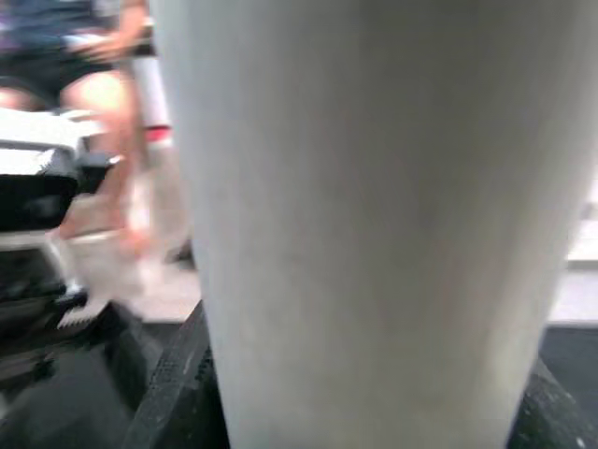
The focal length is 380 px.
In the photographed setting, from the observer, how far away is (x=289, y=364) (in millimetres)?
58

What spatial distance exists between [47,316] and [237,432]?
14.1 centimetres

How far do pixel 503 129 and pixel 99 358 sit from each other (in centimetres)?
20.4

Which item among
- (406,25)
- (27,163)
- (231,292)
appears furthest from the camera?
(27,163)

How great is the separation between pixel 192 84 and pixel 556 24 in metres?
0.041

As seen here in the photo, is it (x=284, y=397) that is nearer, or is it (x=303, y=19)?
(x=303, y=19)

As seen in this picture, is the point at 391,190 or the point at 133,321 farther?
the point at 133,321

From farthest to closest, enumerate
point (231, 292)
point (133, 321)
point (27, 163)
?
point (133, 321)
point (27, 163)
point (231, 292)

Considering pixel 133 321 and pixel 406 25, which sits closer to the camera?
pixel 406 25

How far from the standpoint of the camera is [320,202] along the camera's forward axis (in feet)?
0.152

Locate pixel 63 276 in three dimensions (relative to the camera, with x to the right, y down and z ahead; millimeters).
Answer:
(-104, 25, 169)

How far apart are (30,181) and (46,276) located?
4.7cm

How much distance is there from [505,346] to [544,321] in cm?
1.1

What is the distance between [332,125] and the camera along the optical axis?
4.2 cm

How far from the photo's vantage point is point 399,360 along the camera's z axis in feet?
0.177

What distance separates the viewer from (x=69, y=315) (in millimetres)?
178

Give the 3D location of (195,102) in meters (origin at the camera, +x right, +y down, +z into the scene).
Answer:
(-0.013, -0.015, 0.049)

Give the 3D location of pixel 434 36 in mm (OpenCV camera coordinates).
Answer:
(14, -18, 37)

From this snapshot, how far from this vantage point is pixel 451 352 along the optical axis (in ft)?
0.175

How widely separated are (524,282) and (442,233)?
0.056 ft

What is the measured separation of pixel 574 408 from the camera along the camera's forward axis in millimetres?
63

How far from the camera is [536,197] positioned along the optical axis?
1.85 inches

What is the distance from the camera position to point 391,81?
0.039m
